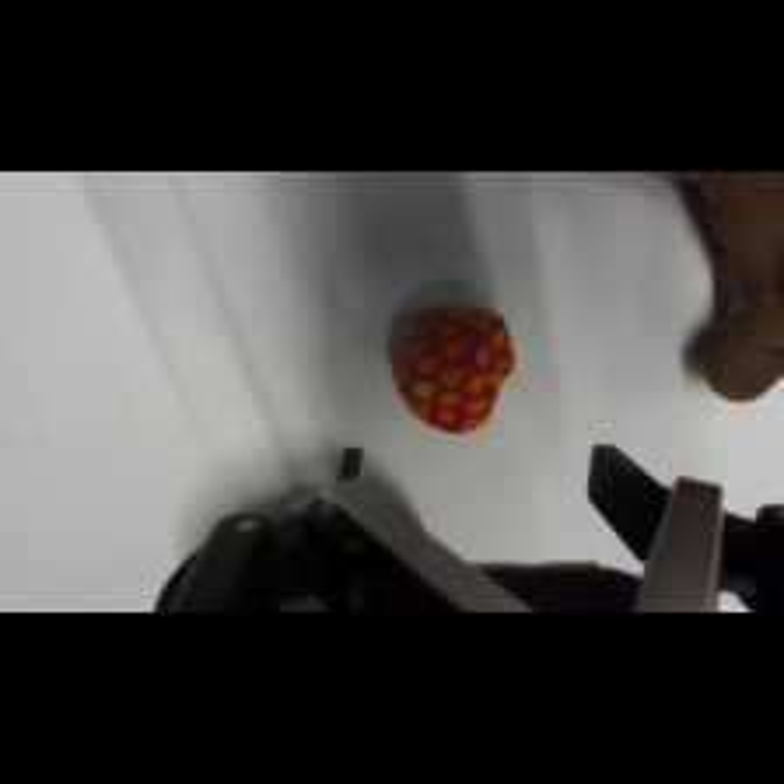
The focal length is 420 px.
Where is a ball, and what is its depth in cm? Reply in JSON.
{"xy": [453, 369], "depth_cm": 21.7}
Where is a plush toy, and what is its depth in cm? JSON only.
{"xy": [743, 281], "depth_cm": 23.3}
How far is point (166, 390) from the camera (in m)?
0.269
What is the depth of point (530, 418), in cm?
28.3
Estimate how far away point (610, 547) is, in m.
0.313
